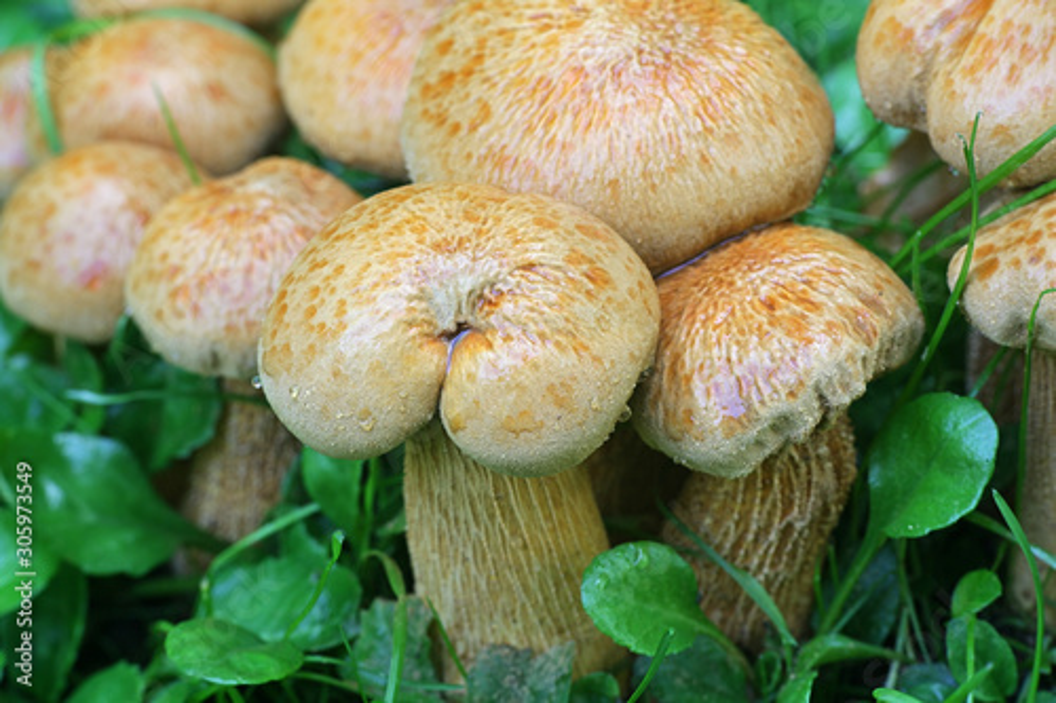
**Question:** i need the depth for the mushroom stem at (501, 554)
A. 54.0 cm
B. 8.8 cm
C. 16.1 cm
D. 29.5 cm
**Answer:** D

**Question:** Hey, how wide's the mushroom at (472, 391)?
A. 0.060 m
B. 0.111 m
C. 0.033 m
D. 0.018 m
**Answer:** A

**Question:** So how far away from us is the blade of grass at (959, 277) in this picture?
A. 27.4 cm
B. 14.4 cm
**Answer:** A

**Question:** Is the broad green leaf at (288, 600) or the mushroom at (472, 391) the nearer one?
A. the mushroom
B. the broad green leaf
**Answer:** A

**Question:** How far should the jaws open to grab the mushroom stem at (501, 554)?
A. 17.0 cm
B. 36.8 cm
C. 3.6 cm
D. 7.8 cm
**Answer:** C

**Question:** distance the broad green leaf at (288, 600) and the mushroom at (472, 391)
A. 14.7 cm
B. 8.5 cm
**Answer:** B

